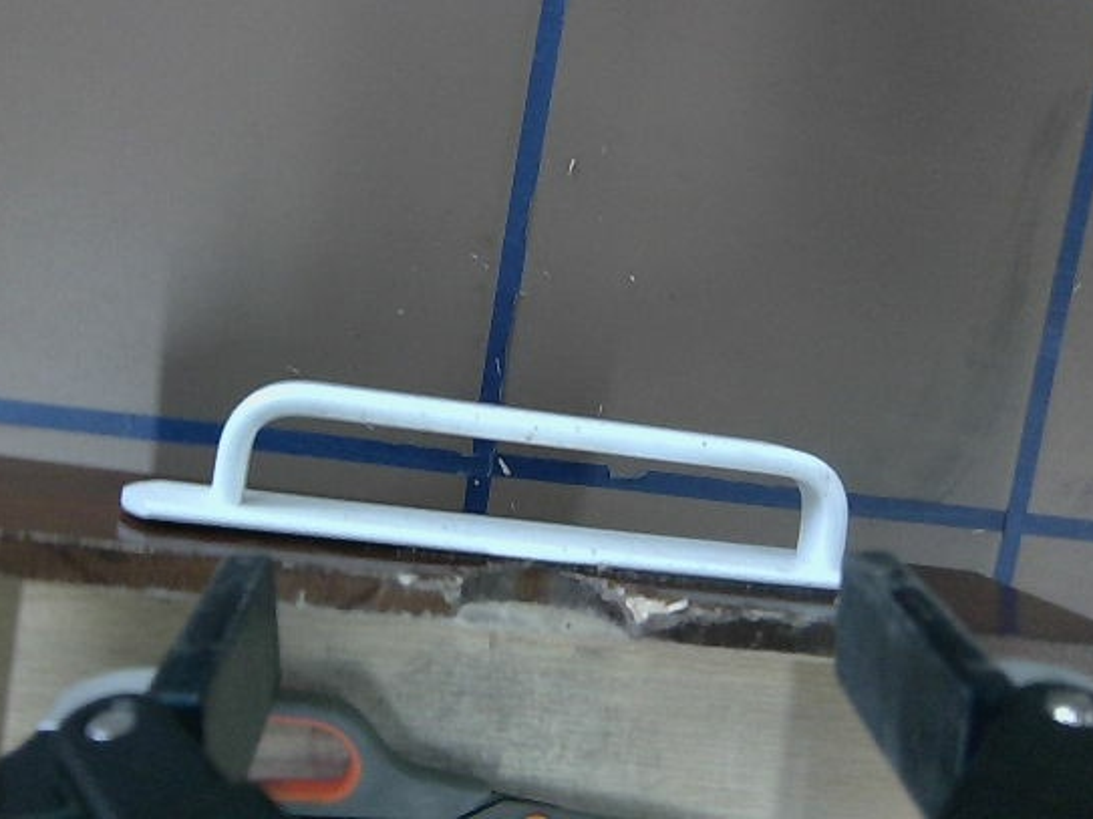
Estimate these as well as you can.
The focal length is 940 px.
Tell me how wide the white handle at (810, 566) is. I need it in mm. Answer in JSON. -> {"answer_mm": 36}
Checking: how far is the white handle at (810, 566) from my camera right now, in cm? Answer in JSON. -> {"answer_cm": 24.9}
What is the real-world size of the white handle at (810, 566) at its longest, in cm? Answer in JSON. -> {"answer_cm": 16.5}
